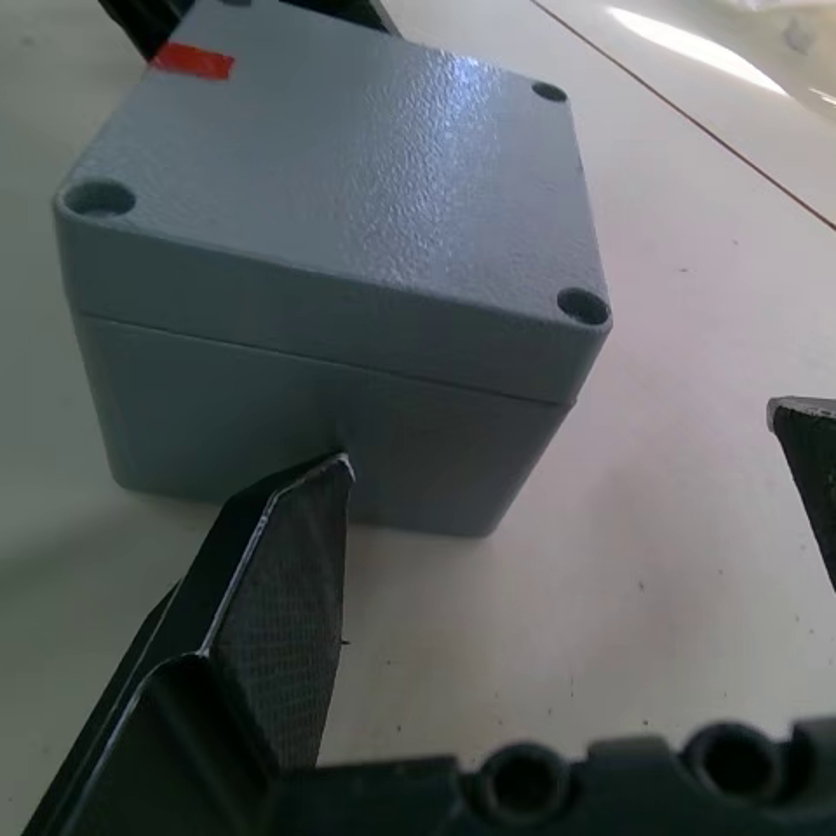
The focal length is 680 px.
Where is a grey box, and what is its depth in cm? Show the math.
Pixel: (330, 248)
Endpoints: (56, 225), (605, 300)
Size in pixels = sqrt((605 - 56)^2 + (300 - 225)^2) = 554 px
Physical size ≈ 6.5 cm
Depth = focal length * physical size / size in pixels = 680 * 6.5 / 554 = 8.0 cm
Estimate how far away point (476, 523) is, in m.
0.121
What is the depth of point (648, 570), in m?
0.135
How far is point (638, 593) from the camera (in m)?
0.131
